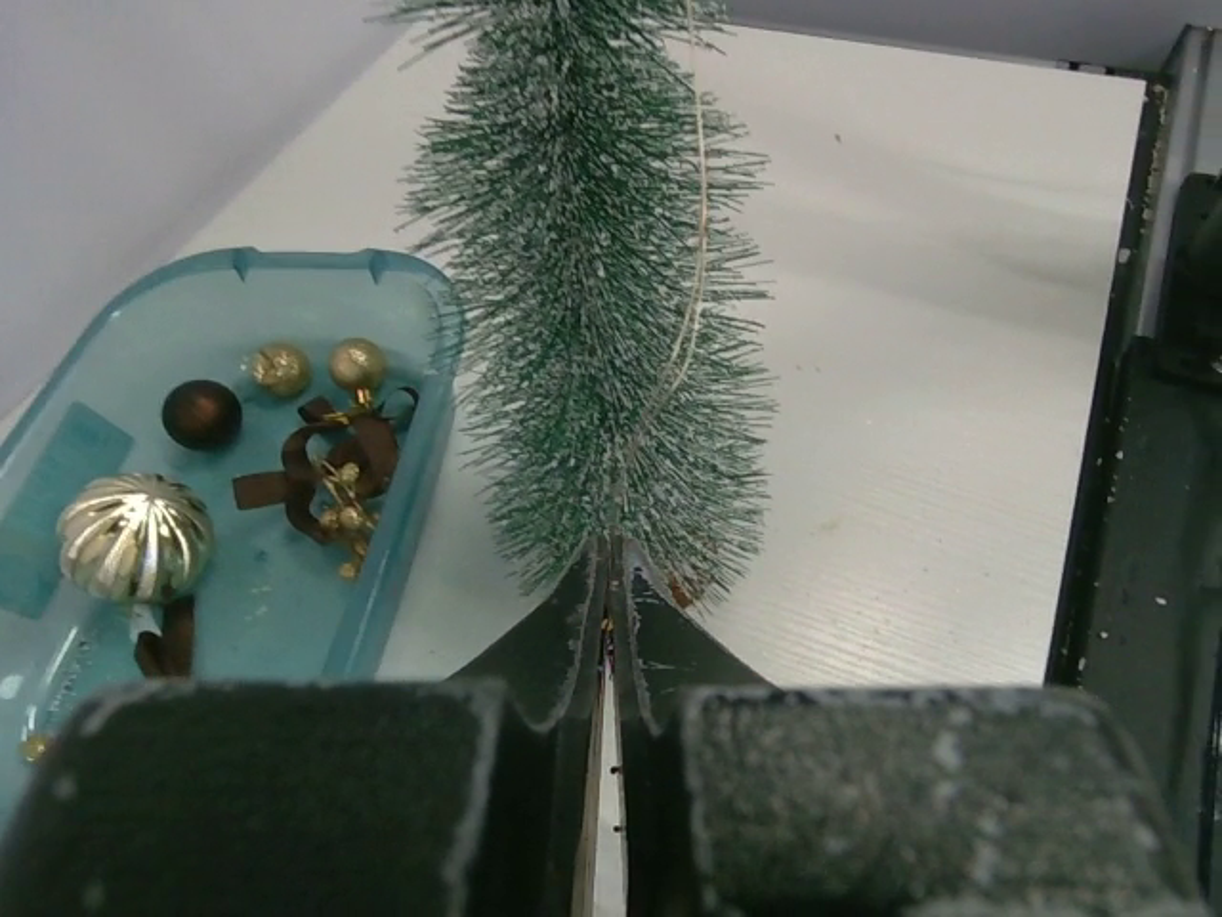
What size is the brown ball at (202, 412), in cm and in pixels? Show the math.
Real size ≈ 4.5 cm
Opposite edges: (202, 381), (202, 449)
Size in the image = 449 - 381 = 68 px
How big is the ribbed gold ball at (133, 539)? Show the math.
Real size ≈ 7.2 cm
Opposite edges: (104, 599), (165, 477)
Size in the image = √((165 - 104)² + (599 - 477)²) = 136 px
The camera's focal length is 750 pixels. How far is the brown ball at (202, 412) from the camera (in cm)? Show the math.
Distance = focal length × real size / size in the image = 750 × 4.5 / 68 = 49.6 cm
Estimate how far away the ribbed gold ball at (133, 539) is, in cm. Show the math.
Distance = focal length × real size / size in the image = 750 × 7.2 / 136 = 39.7 cm
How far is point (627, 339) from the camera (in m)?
0.26
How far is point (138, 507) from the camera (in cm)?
40.5
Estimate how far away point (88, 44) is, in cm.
54.2
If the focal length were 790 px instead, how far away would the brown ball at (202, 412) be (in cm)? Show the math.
Distance = focal length × real size / size in the image = 790 × 4.5 / 68 = 52.3 cm
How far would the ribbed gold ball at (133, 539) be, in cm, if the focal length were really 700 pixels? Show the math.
Distance = focal length × real size / size in the image = 700 × 7.2 / 136 = 37.1 cm
